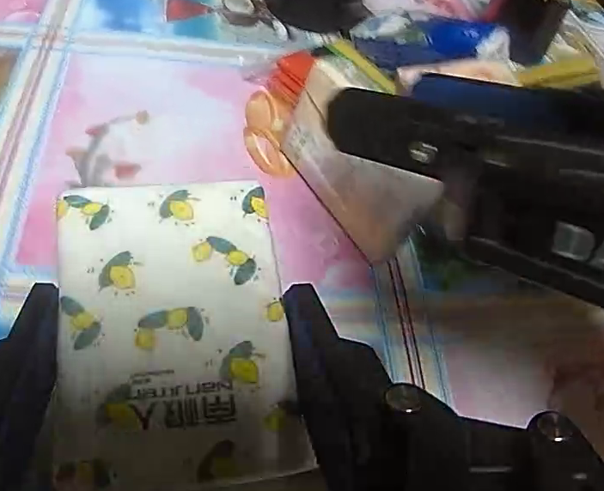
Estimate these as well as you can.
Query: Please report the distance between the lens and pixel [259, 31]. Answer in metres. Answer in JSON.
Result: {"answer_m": 0.277}
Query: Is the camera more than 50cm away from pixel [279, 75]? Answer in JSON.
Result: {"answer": false}
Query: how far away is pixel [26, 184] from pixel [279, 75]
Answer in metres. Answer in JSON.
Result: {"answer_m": 0.126}
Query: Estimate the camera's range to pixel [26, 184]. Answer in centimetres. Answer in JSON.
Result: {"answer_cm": 17.7}
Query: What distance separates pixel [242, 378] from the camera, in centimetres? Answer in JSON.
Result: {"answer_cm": 11.0}
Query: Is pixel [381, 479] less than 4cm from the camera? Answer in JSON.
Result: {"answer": false}
